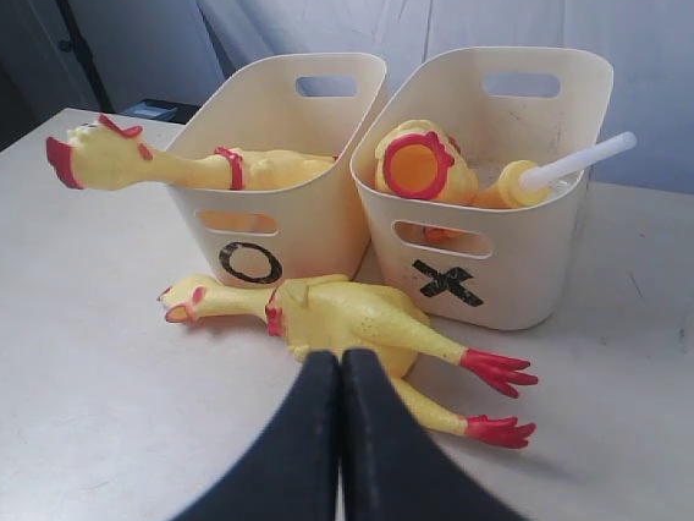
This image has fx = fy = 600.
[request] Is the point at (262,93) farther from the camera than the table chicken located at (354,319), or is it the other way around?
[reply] The point at (262,93) is the more distant one.
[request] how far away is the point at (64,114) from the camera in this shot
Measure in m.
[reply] Estimated at 1.02 metres.
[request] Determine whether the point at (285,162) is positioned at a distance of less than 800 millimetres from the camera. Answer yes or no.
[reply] Yes
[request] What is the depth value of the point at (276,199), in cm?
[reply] Its depth is about 49 centimetres.
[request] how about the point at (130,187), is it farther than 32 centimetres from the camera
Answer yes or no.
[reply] Yes
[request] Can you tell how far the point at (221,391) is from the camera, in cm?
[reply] 52 centimetres.
